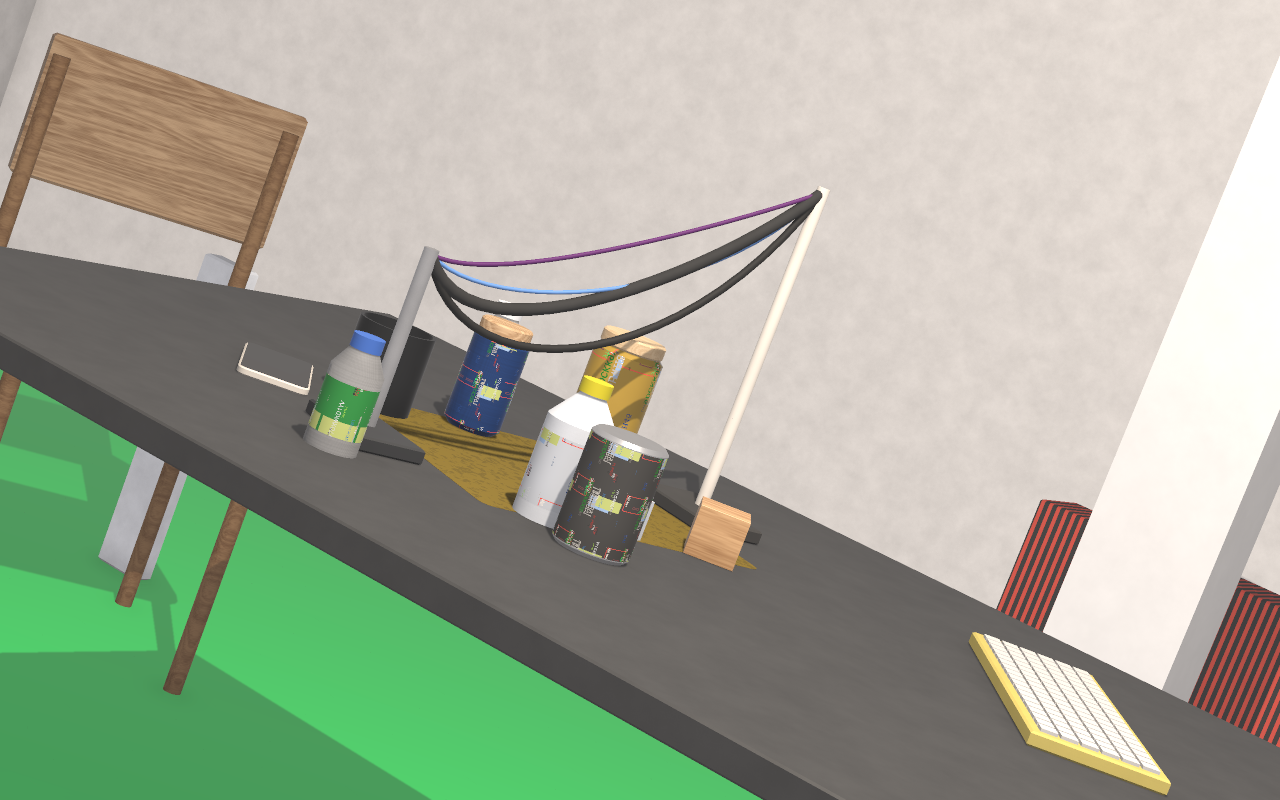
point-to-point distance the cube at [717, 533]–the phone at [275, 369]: 48 centimetres
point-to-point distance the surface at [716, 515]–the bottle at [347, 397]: 39 centimetres
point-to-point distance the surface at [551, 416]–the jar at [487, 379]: 32 centimetres
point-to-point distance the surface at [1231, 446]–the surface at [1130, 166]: 233 centimetres
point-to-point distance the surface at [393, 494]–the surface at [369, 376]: 12 centimetres
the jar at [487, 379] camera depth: 258 centimetres
